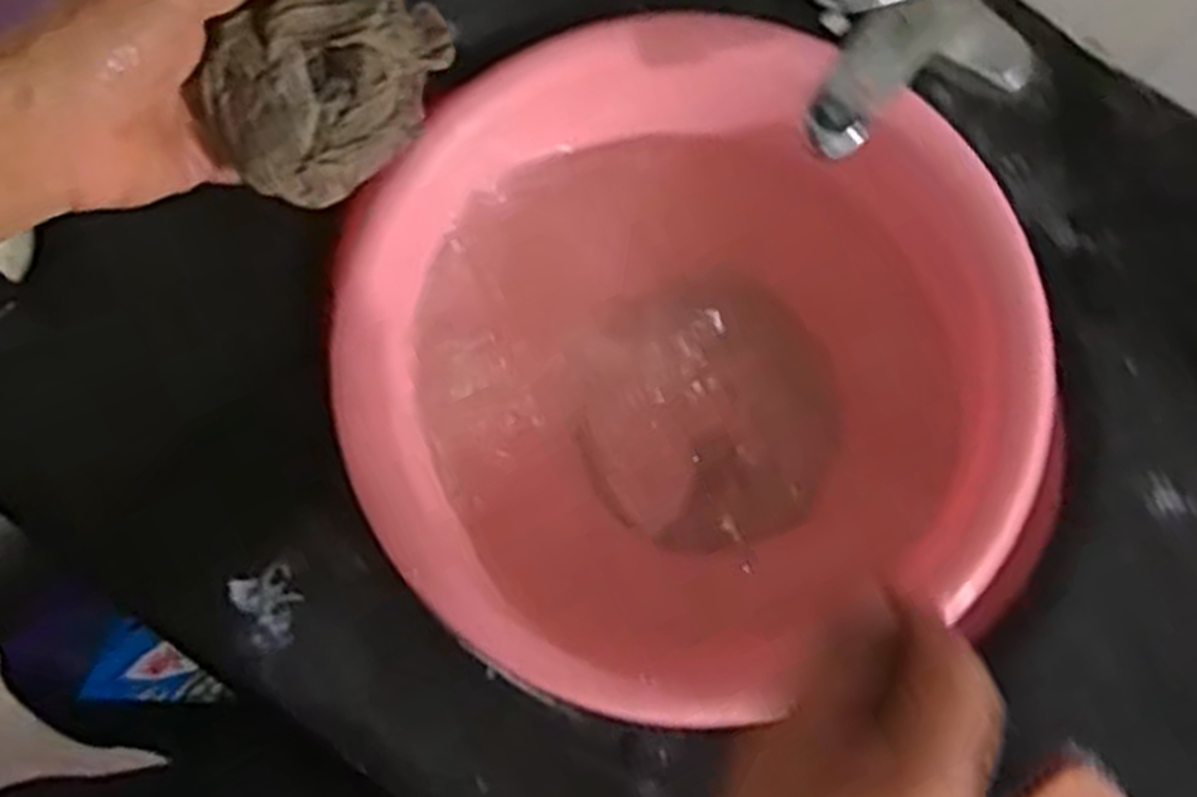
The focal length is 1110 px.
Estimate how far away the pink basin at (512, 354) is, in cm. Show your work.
Endpoints: (331, 368), (1057, 368)
True size ≈ 38.8 cm
Size in the image = 1057 - 331 = 726 px
Distance = focal length · true size / size in the image = 1110 · 38.8 / 726 = 59.3 cm
